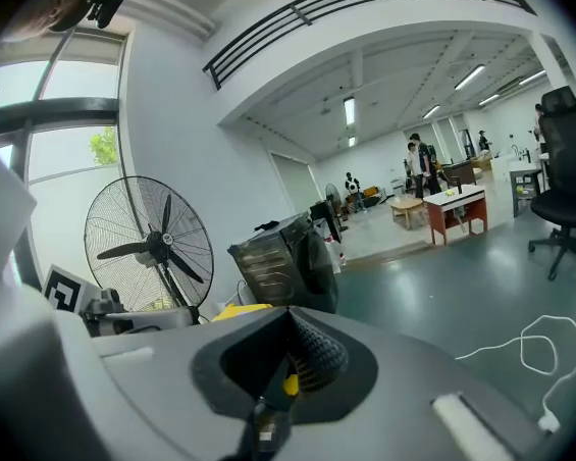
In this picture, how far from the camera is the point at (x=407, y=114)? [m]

3.71 metres

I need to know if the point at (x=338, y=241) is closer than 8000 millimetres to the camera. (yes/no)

Yes

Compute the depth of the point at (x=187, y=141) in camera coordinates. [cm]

131 centimetres

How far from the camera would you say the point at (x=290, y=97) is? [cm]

209 centimetres

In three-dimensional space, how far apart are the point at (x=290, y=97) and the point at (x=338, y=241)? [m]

3.08 metres

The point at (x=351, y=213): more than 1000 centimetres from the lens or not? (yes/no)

No

